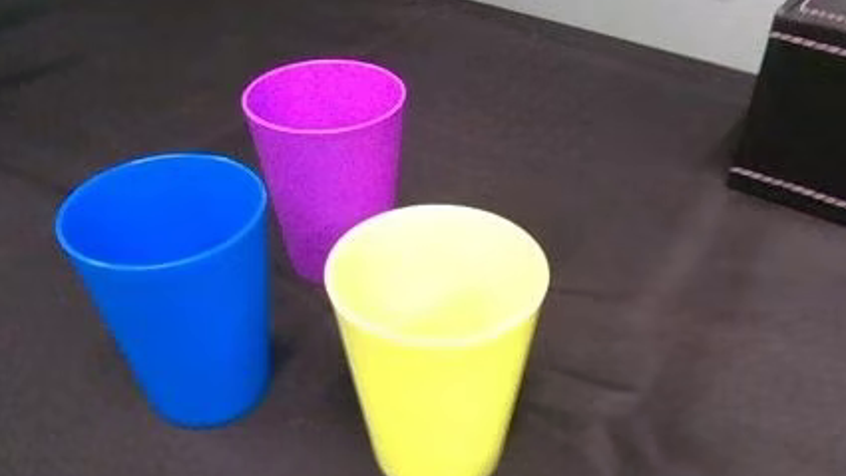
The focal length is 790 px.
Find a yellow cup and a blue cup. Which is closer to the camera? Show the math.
Yellow cup: pixel (436, 345), depth ≈ 20.2 cm
Blue cup: pixel (172, 285), depth ≈ 22.9 cm
Compare the depths: 20.2 < 22.9
Answer: yellow cup
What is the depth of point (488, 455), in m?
0.257
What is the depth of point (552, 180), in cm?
42.0
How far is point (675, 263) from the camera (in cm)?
36.8
